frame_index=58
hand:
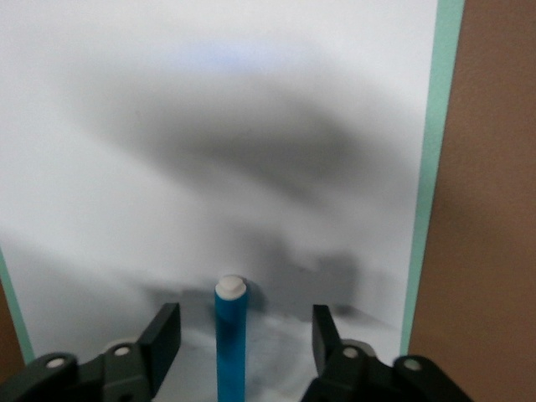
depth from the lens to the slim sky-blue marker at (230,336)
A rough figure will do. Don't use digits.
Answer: Sixteen centimetres.
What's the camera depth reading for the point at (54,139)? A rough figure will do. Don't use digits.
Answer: Fifteen centimetres.
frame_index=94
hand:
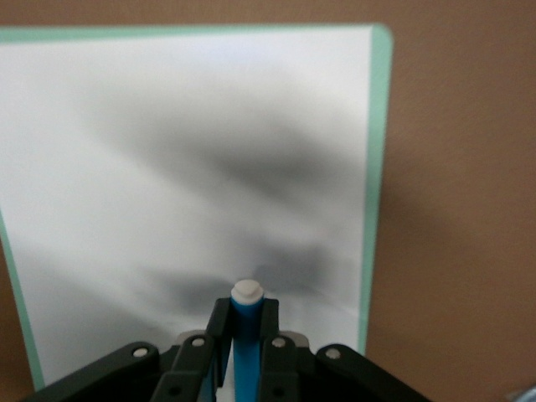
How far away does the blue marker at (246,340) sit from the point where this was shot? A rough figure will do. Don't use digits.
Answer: Fifteen centimetres.
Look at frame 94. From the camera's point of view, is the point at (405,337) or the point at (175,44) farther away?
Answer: The point at (405,337).
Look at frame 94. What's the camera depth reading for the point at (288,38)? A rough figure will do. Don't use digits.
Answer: Sixteen centimetres.
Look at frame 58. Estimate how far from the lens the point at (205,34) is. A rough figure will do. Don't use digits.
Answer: Thirteen centimetres.
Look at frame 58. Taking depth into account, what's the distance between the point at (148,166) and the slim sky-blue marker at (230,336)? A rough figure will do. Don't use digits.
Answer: Nine centimetres.
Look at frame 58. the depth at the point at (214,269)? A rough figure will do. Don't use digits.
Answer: Seventeen centimetres.
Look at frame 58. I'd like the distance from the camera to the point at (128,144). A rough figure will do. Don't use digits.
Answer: Fifteen centimetres.
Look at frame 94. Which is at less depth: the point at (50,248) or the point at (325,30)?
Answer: The point at (325,30).
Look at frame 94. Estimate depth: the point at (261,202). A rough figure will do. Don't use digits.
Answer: Eighteen centimetres.
